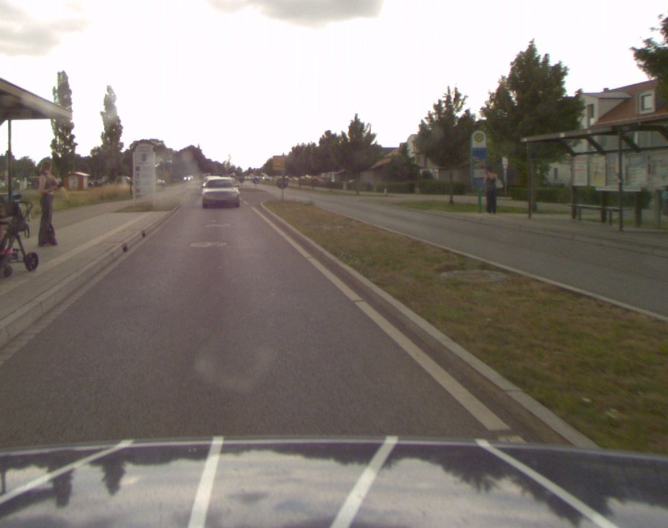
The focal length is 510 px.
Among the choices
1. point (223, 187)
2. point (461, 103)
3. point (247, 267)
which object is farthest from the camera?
point (461, 103)

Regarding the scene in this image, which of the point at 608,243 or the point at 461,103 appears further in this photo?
the point at 461,103

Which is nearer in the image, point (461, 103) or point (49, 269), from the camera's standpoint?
point (49, 269)

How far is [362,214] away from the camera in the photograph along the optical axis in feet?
68.6

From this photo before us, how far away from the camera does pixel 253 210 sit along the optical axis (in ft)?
72.9

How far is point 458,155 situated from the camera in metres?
28.6

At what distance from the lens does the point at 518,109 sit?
68.0ft

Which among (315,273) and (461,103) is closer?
(315,273)

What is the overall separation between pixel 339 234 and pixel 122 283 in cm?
654

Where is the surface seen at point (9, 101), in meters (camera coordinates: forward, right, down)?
(5.15, -3.79, -1.84)

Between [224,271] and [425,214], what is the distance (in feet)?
46.0

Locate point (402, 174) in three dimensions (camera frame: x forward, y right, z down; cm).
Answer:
(6551, 767, -1111)

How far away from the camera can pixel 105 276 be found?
8180 millimetres

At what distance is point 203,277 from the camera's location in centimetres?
820

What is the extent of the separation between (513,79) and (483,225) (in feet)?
26.0

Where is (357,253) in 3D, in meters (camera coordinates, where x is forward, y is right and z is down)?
(10.25, 0.32, -0.23)

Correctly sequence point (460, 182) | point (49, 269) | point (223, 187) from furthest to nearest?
1. point (460, 182)
2. point (223, 187)
3. point (49, 269)

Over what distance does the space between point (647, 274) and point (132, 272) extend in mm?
8406

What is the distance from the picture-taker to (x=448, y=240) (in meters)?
13.6

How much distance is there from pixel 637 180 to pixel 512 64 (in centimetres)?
836

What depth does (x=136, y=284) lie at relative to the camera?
300 inches

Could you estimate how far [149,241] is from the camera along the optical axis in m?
12.5

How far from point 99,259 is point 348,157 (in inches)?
1538
